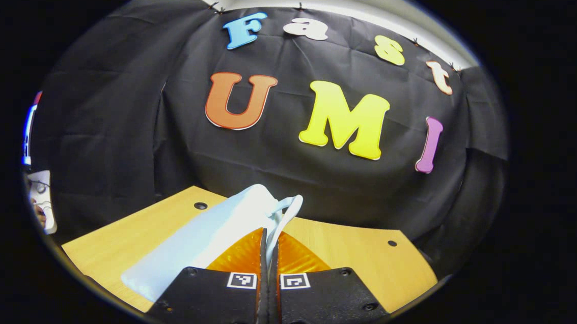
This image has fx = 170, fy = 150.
From the lens, pixel (176, 117) is about 23.8 inches away.
By my estimate, pixel (266, 162) is 24.7 inches from the camera.
Seen from the camera, pixel (310, 174) lies at a depth of 24.5 inches.
Between pixel (149, 243) and pixel (292, 114), the one that lies farther from the camera is pixel (292, 114).
The distance between the lens and pixel (386, 244) is 20.4 inches.
Pixel (400, 159) sits 23.4 inches from the camera.
